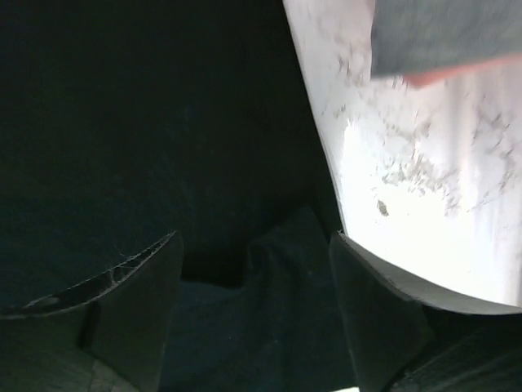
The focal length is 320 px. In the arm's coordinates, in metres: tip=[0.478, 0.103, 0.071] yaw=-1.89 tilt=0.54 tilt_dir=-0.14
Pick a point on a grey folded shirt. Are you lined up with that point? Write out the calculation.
Grey folded shirt: at (440, 33)
Going straight down, the gripper lands at: (264, 204)
Gap right in the image ≈ 0.057 m
Gap up in the image ≈ 0.083 m
Image right, in the arm's axes = (cos(yaw), sin(yaw)) = (cos(-1.89), sin(-1.89)) = (-0.314, -0.949)
Image up, in the arm's axes = (-sin(yaw), cos(yaw)) = (0.949, -0.314)
Move = gap right × image right + gap up × image up = 0.057 × (-0.314, -0.949) + 0.083 × (0.949, -0.314) = (0.061, -0.080) m
Target = tip + move = (0.478, 0.103) + (0.061, -0.080) = (0.539, 0.023) m
Length of the move = √(0.061² + (-0.080)²) = 0.101 m
Lined up (within 0.02 m)? 0.101 ≥ 0.02, so no
